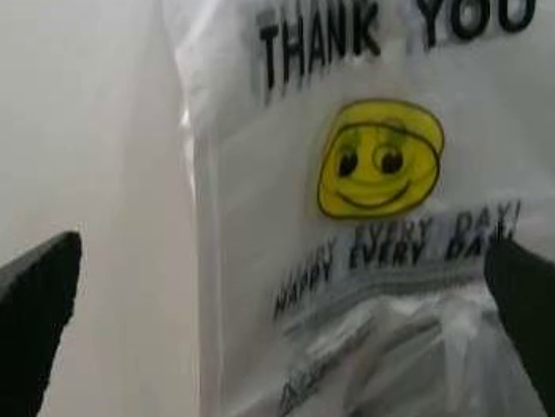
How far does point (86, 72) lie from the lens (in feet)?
1.14

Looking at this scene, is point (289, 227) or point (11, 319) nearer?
point (11, 319)

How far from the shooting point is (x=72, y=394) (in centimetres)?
39.7

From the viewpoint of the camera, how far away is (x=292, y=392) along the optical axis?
408 millimetres

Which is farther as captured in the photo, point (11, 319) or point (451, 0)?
point (451, 0)

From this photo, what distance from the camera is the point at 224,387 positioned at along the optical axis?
0.35 m

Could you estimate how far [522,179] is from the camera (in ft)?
1.36

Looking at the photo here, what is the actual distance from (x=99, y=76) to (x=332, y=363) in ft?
0.82

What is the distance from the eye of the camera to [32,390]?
96 mm

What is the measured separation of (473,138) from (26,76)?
12.88 inches

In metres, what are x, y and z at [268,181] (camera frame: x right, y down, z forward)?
(-0.006, -0.013, 0.349)

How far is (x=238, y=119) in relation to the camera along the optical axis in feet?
1.03

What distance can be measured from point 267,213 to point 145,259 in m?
0.11

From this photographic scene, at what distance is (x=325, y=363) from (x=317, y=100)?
16.3cm

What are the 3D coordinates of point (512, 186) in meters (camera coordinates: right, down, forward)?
(0.184, -0.012, 0.416)

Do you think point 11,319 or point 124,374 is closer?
point 11,319

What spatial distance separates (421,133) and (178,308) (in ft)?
0.71

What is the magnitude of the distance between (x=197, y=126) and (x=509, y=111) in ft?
0.81

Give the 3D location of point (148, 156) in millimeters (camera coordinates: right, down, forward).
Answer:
(-96, -29, 378)

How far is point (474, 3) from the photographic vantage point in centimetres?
38.3

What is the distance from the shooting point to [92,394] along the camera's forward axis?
0.40m
